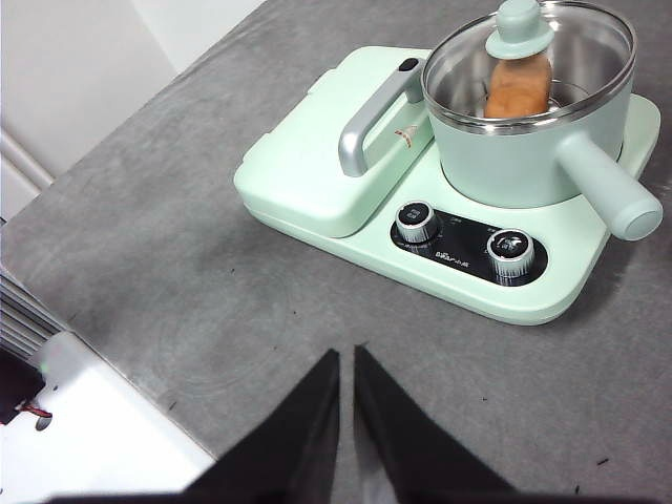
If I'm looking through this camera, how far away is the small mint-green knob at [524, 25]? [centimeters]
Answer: The small mint-green knob at [524, 25] sits about 33.9 centimeters away.
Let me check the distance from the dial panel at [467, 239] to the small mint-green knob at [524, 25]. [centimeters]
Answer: Estimated: 16.2 centimeters.
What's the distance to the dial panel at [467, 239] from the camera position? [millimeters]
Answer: About 391 millimeters.
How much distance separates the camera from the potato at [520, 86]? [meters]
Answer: About 0.364 meters.
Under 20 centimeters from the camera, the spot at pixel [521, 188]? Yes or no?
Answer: No.
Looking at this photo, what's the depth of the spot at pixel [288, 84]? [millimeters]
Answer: Approximately 767 millimeters.
